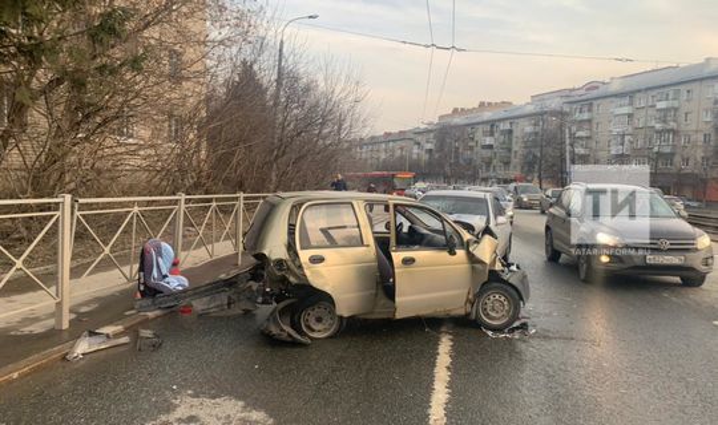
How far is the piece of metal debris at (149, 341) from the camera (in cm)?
571.9
